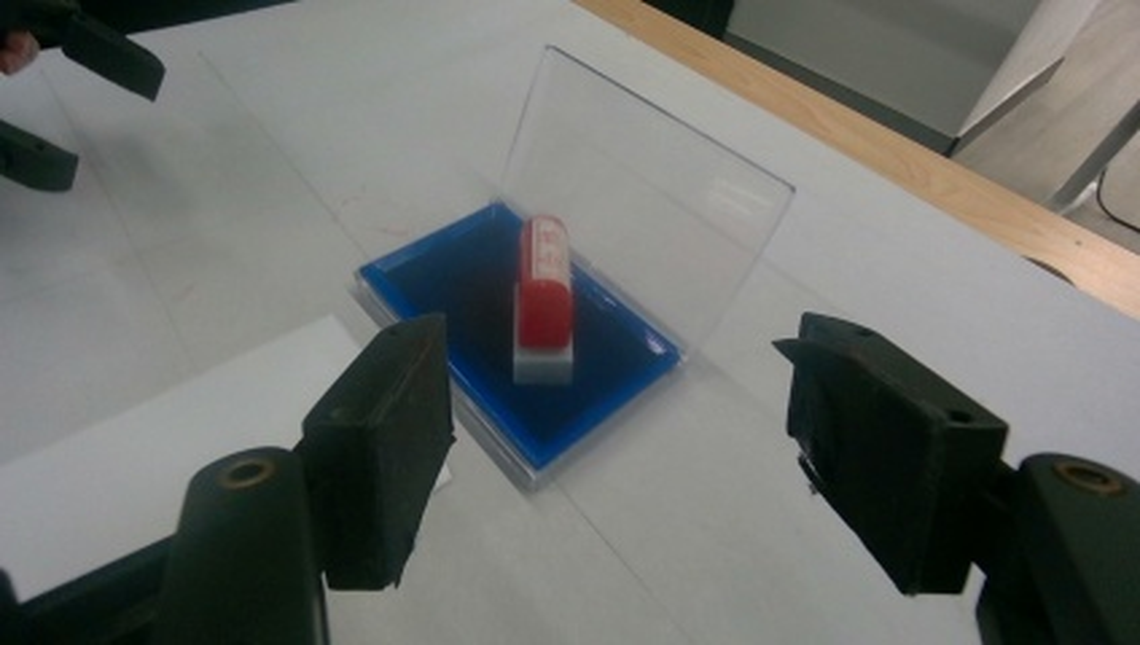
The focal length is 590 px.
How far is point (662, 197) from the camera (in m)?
0.264
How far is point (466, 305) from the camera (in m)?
0.266
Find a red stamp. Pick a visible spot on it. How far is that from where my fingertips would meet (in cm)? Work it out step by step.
Where the fingertips would meet: at (615, 355), depth ≈ 11.2 cm
Red stamp: at (547, 302), depth ≈ 21.1 cm
Forward = object depth − fingertip depth = 21.1 − 11.2 = 9.9 cm
Right of the fingertips ≈ -1.7 cm
Down from the fingertips ≈ -1.3 cm
Straight-line distance = √(forward² + right² + down²) = √(9.9² + (-1.7)² + (-1.3)²) = 10.1 cm
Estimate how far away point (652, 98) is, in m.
0.427
